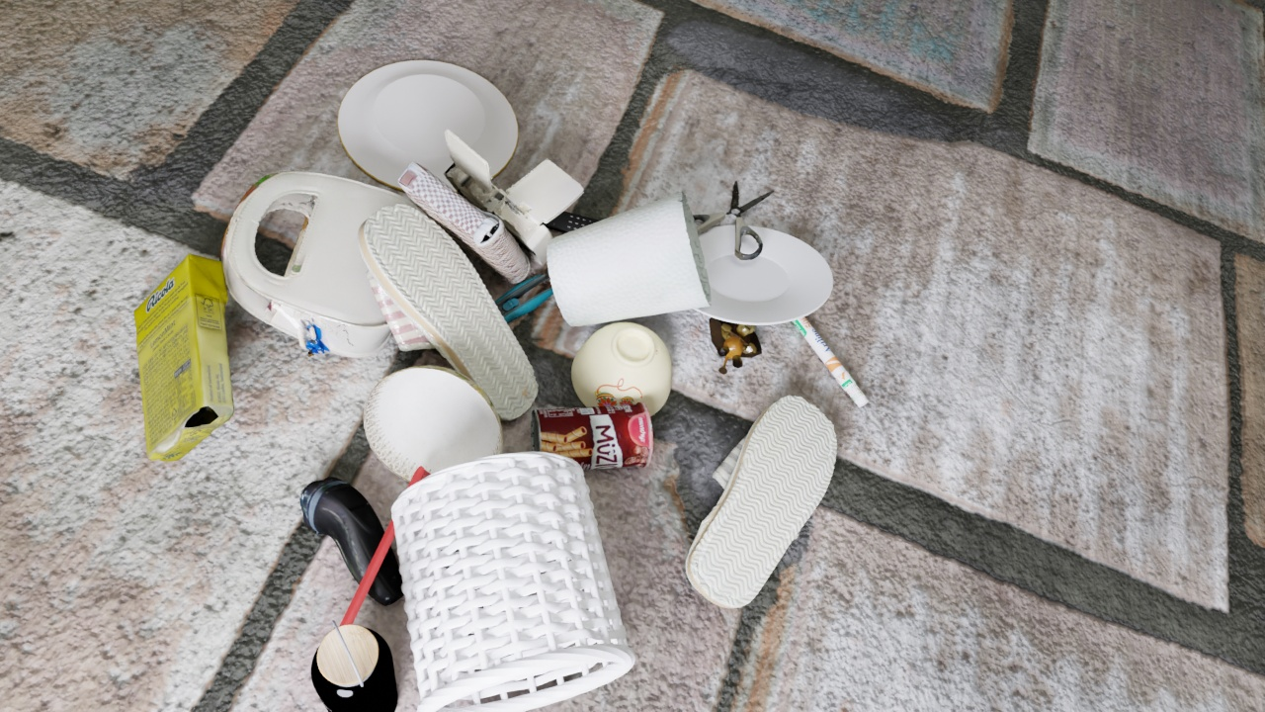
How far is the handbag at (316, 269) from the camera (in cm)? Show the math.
Opposite edges: (238, 205), (411, 204)
Actual span ≈ 18.9 cm
Apparent span = √((411 − 238)² + (205 − 204)²) = 173 px
Focal length ≈ 910 px
Depth = focal length × actual span ÷ apparent span = 910 × 18.9 ÷ 173 = 99.4 cm
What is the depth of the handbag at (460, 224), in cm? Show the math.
Opposite edges: (404, 170), (530, 274)
Actual span ≈ 18.1 cm
Apparent span = √((530 − 404)² + (274 − 170)²) = 163 px
Depth = focal length × actual span ÷ apparent span = 910 × 18.1 ÷ 163 = 101.0 cm
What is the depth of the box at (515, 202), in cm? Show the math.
Opposite edges: (444, 132), (552, 237)
Actual span ≈ 17.2 cm
Apparent span = √((552 − 444)² + (237 − 132)²) = 151 px
Depth = focal length × actual span ÷ apparent span = 910 × 17.2 ÷ 151 = 103.7 cm
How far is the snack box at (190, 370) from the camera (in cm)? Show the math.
Opposite edges: (179, 264), (189, 451)
Actual span ≈ 18.6 cm
Apparent span = √((189 − 179)² + (451 − 264)²) = 187 px
Depth = focal length × actual span ÷ apparent span = 910 × 18.6 ÷ 187 = 90.5 cm
